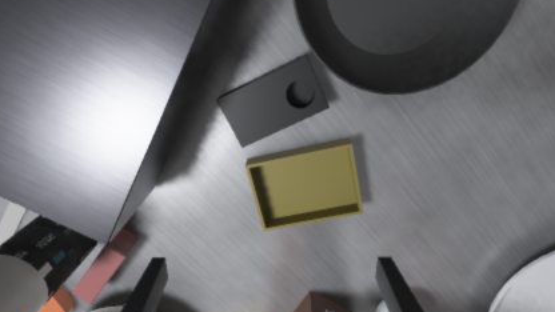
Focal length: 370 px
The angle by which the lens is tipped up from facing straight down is 19 deg.
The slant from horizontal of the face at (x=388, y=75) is 50 deg.
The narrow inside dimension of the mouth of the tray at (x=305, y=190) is 5.6 cm.
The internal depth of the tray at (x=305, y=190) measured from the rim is 1.5 cm.
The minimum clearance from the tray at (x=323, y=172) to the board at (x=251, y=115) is 1.4 cm.
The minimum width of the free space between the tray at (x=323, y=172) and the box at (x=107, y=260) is 11.7 cm.
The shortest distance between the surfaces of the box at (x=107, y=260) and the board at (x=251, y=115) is 13.6 cm.
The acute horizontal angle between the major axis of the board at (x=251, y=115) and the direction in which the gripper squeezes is 26 deg.
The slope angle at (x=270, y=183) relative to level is 0 deg.
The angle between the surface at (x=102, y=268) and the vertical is 90 deg.
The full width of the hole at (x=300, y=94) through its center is 2.1 cm.
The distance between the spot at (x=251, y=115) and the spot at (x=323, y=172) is 7.7 cm.
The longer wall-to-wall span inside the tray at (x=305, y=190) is 7.9 cm.
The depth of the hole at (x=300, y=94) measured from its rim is 1.2 cm.
